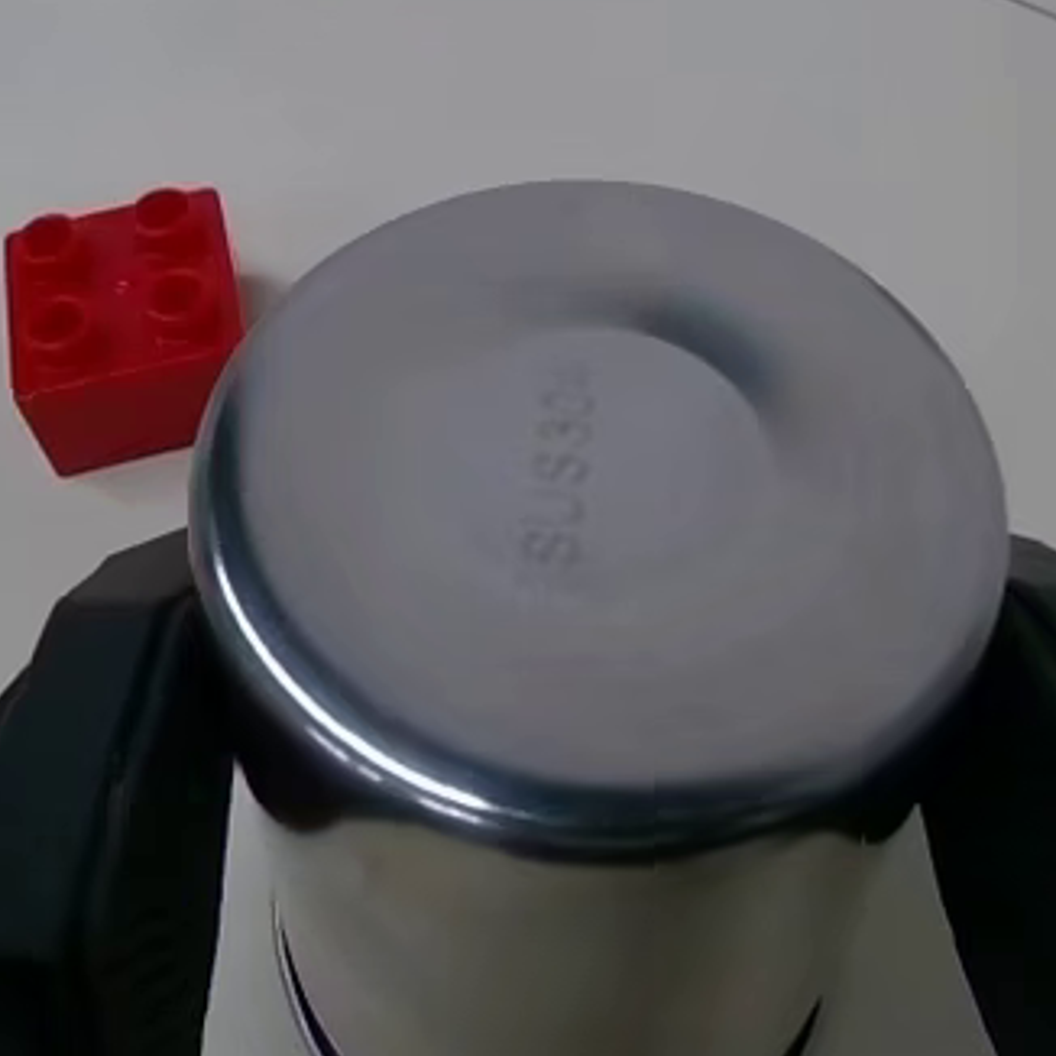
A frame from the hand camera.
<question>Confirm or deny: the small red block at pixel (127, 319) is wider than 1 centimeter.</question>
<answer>Yes.</answer>
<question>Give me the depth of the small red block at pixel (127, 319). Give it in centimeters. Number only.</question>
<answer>17.3</answer>
